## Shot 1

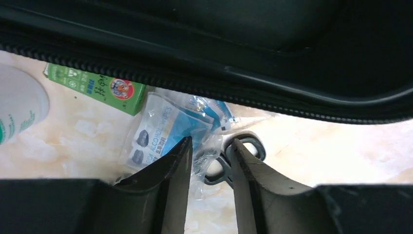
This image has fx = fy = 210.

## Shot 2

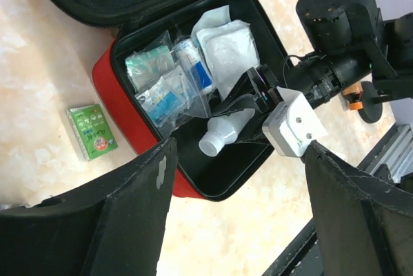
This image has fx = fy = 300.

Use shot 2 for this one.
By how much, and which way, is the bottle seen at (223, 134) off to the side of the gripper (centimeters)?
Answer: It comes to 2.0 cm to the left.
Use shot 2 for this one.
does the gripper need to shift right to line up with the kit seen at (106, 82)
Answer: nope
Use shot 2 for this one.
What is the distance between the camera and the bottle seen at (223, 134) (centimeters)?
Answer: I'd estimate 39.7 cm.
